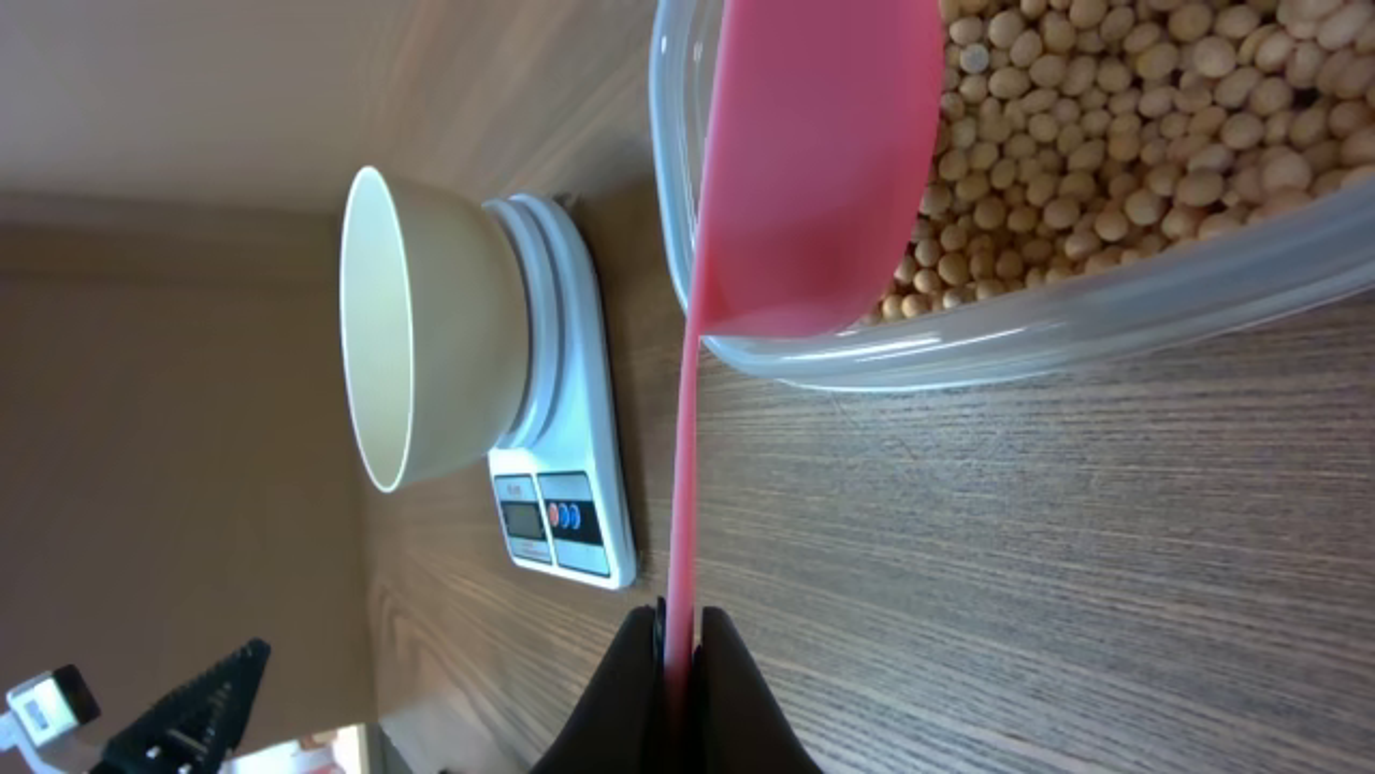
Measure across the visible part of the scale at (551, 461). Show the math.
True span ~ 21.3 cm
Edges: (518, 194), (571, 580)
Span in pixels = sqrt((571 - 518)**2 + (580 - 194)**2) = 390 px
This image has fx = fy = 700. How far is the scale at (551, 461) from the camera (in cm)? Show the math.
Distance = focal length * true span / span in pixels = 700 * 21.3 / 390 = 38.2 cm
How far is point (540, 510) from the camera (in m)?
0.406
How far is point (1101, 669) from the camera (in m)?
0.167
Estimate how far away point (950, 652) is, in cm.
20.2
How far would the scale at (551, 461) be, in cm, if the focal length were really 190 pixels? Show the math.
Distance = focal length * true span / span in pixels = 190 * 21.3 / 390 = 10.4 cm
